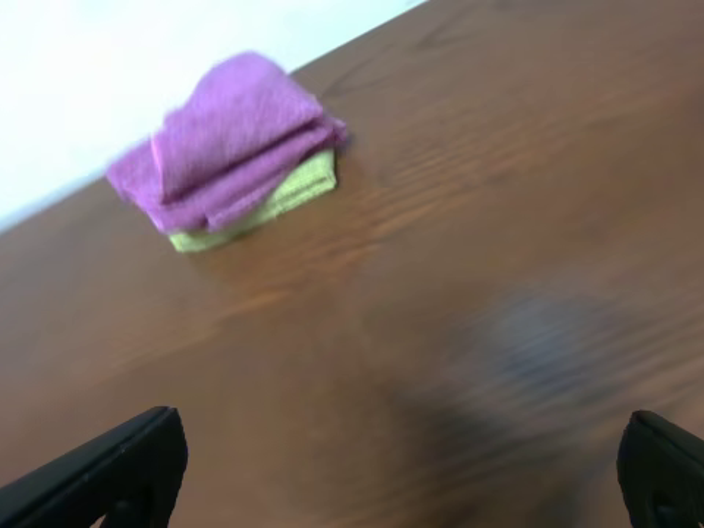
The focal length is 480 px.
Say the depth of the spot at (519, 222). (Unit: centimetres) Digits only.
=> 30.0
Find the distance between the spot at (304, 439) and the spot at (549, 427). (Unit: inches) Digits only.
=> 5.2
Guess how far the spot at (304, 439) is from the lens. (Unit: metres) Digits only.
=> 0.270
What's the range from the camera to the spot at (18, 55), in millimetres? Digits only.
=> 557
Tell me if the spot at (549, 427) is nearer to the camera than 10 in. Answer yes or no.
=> Yes.
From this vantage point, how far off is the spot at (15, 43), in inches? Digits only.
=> 21.7
